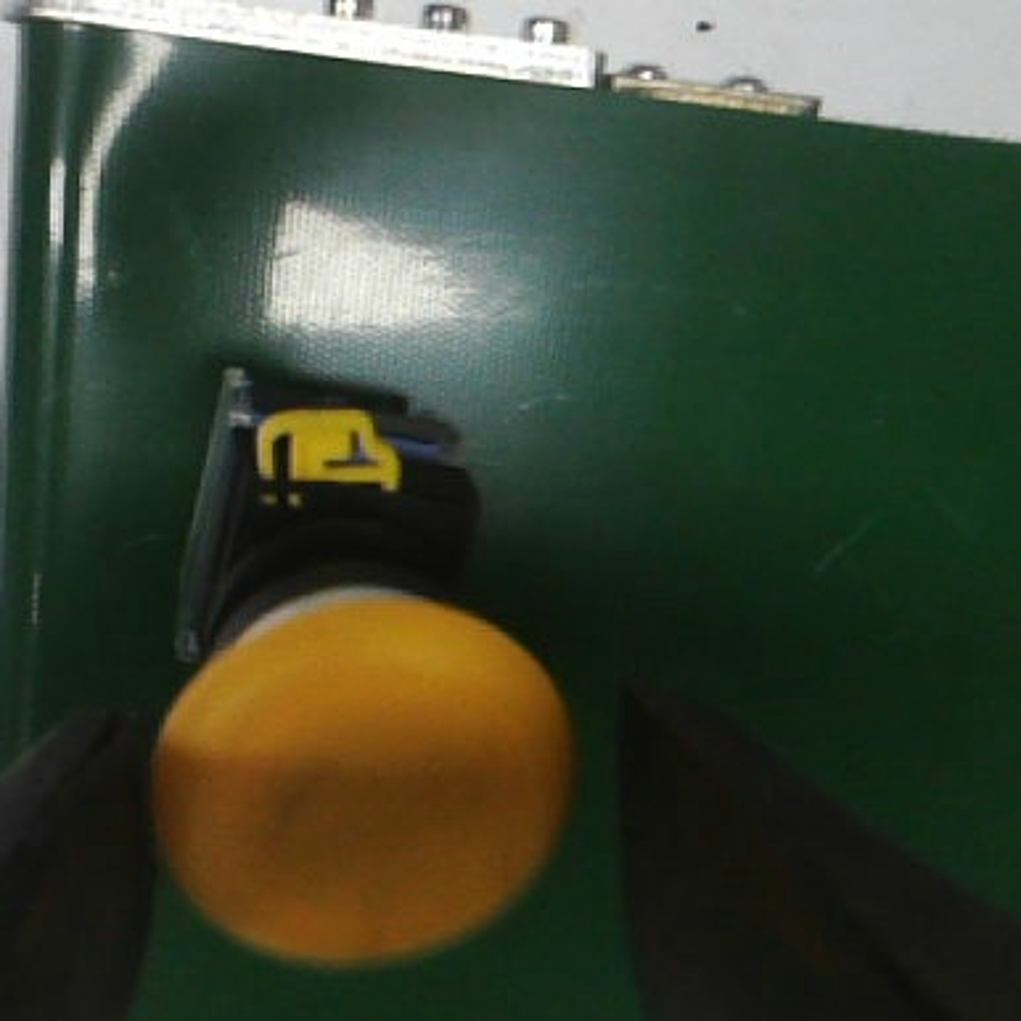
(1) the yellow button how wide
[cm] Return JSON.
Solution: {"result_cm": 3.8}
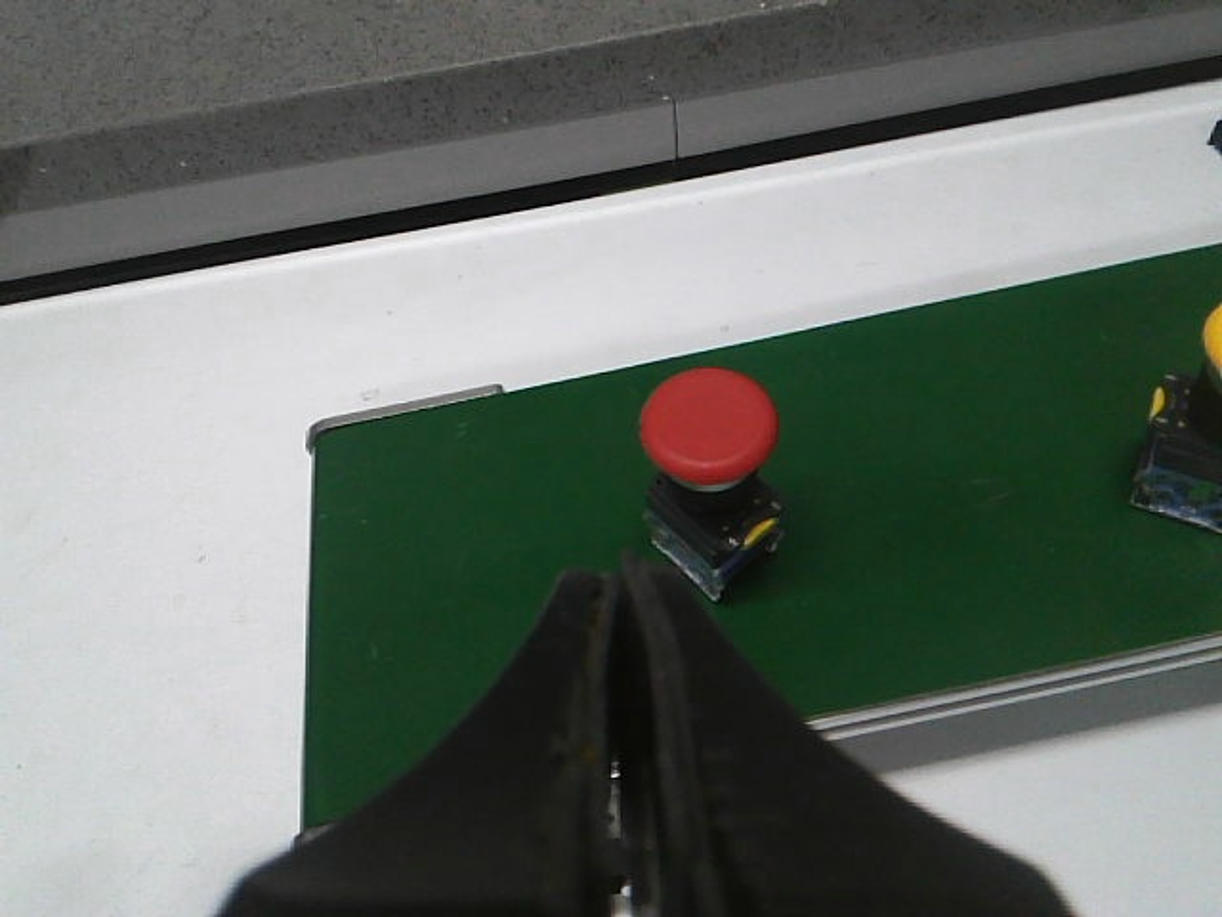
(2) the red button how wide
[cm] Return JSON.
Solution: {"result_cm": 3.8}
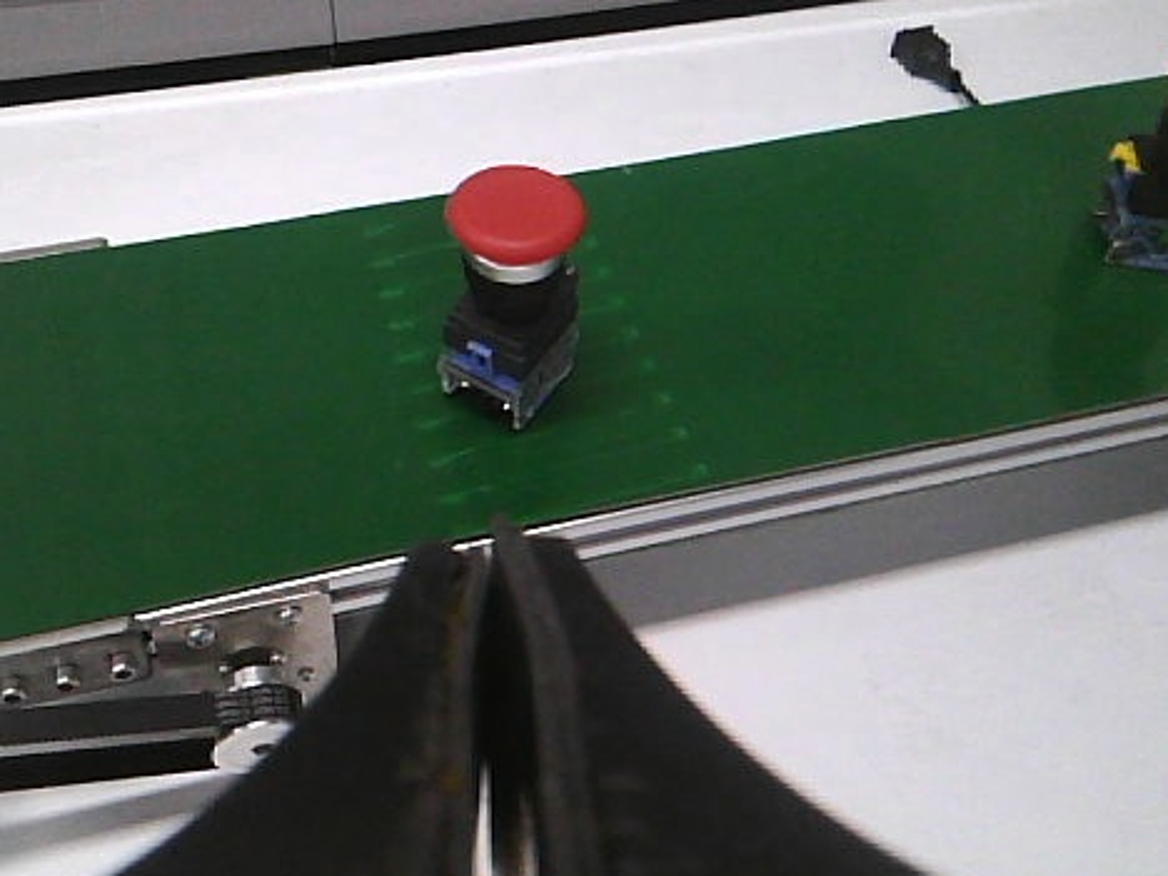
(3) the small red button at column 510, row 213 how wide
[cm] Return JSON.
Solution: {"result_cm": 3.8}
